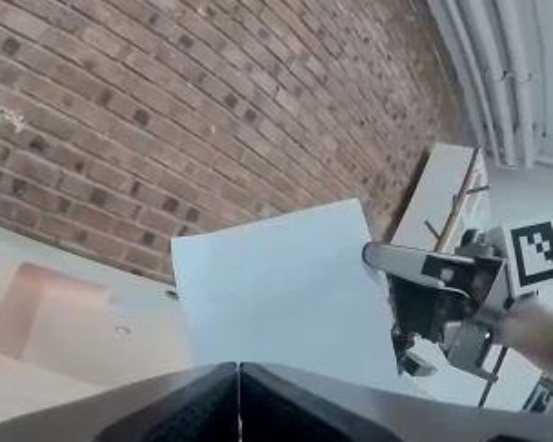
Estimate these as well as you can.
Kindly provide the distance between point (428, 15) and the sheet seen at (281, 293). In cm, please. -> 185.2 centimetres
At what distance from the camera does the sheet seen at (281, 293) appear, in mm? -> 262 millimetres
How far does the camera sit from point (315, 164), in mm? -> 1056 millimetres
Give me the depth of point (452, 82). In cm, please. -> 163.2 centimetres
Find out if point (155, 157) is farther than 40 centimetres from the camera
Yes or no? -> yes
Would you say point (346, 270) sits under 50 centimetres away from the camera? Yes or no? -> yes
